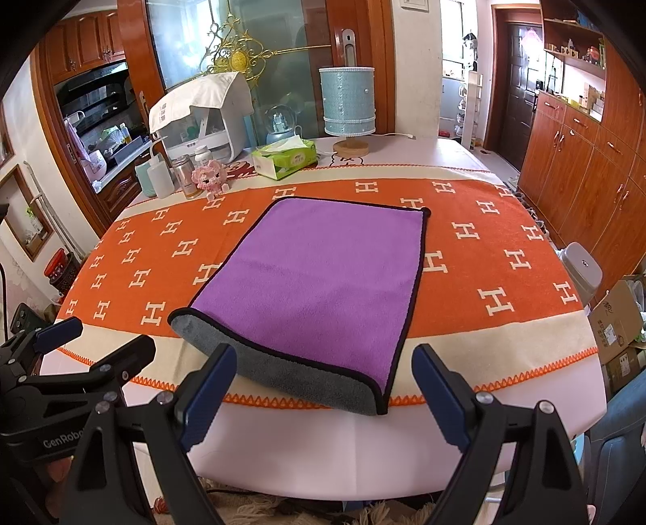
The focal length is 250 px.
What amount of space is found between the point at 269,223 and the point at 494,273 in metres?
0.383

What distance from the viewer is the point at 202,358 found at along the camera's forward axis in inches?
10.81

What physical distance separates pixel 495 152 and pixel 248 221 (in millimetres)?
3373

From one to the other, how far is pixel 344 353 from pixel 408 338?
7.7cm

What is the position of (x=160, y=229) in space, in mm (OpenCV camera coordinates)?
(-381, -112, 479)

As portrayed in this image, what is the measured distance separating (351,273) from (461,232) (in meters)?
0.213

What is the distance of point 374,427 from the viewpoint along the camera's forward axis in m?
0.211

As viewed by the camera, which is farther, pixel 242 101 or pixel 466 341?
pixel 242 101

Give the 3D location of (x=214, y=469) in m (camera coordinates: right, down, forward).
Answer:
(-0.118, 0.206, 0.187)

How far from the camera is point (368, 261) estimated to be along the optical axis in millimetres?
346

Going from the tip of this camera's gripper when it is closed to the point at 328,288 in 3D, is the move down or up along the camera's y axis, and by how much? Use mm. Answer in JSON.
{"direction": "up", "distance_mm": 23}

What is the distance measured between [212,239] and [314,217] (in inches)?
7.67

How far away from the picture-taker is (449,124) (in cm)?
242.3

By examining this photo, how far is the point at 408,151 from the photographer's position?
0.604m

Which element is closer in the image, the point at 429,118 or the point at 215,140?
the point at 215,140

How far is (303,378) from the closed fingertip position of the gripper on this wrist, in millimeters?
128

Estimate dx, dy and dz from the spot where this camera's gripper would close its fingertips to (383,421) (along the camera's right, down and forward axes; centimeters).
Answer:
(5.9, 10.8, 8.4)

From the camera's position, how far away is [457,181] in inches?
18.95

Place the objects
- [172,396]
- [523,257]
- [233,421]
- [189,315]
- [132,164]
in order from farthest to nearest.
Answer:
[132,164] → [523,257] → [189,315] → [233,421] → [172,396]

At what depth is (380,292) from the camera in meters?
0.310

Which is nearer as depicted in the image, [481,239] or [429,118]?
[481,239]

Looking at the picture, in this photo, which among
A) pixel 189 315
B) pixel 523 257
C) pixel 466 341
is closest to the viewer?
pixel 466 341

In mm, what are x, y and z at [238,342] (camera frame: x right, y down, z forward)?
(-102, 77, 277)

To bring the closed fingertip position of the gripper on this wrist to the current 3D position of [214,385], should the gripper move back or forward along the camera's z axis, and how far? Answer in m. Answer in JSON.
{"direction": "back", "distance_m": 0.036}

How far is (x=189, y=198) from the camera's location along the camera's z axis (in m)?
0.550

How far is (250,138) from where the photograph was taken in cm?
75.5

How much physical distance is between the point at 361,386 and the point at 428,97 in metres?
0.829
